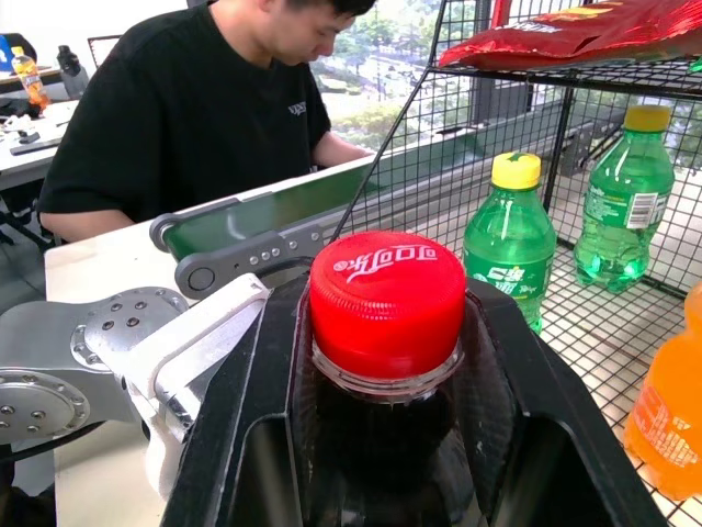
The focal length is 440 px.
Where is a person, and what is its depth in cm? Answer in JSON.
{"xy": [185, 121], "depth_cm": 69.0}
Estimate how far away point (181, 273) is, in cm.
34.5
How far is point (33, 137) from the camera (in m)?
1.202
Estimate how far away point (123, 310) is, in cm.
21.7
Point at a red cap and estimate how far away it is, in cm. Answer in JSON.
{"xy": [386, 302], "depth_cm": 6.7}
